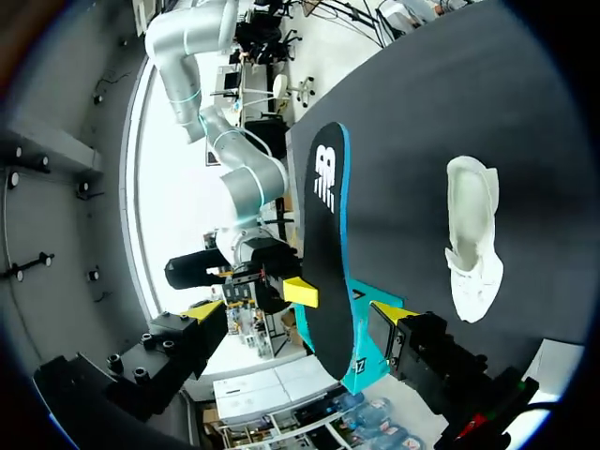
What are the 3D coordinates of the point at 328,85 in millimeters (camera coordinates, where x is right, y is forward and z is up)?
(325, 1705, 1551)

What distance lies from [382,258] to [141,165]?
354.2 centimetres

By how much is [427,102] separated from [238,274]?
0.482 metres

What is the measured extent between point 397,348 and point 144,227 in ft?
11.430

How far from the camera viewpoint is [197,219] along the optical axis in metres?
2.815

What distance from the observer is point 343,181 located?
13.8 centimetres

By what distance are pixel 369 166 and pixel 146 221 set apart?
3.295 metres

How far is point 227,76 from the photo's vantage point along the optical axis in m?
2.436

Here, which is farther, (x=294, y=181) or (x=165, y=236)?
(x=165, y=236)

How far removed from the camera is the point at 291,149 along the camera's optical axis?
961mm

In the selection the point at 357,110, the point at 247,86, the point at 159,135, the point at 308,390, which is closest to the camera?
the point at 357,110

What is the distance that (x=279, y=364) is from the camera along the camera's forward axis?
9.579 ft

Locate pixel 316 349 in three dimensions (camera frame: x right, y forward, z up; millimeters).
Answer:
(22, 209, -145)

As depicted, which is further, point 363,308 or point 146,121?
point 146,121

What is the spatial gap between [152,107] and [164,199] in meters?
1.759

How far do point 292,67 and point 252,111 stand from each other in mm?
1078

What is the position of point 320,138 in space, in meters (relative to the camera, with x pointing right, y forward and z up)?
(0.020, 0.165, 0.083)

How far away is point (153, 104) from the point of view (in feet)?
7.363

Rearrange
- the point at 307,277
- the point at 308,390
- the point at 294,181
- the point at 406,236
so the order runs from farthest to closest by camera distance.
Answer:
the point at 308,390
the point at 294,181
the point at 406,236
the point at 307,277

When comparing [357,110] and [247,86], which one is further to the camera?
[247,86]

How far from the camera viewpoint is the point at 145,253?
2513mm

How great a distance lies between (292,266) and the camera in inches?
10.58

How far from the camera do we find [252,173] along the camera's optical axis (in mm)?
385
